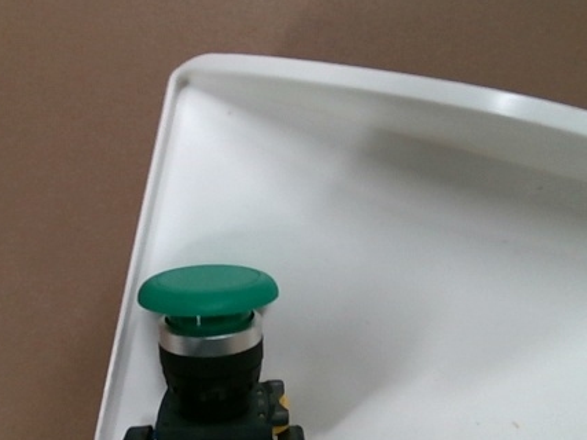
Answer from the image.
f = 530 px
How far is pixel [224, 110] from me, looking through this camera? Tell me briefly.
The estimated depth of pixel [224, 110] from the camera is 15.9 cm.
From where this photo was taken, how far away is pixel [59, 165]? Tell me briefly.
The depth of pixel [59, 165] is 23.6 cm.
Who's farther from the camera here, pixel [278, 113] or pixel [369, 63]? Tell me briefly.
Of the pair pixel [278, 113] and pixel [369, 63], the one farther out is pixel [369, 63].
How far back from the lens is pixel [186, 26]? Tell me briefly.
In camera coordinates, pixel [186, 26] has a depth of 23.4 cm.
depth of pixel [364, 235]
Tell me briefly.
Relative to the camera, pixel [364, 235] sits at a depth of 17.1 cm.
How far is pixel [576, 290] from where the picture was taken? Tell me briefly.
Pixel [576, 290] appears at a camera distance of 17.2 cm.
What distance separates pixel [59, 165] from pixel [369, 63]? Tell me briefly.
In the real scene, pixel [59, 165] and pixel [369, 63] are separated by 14.5 cm, point to point.
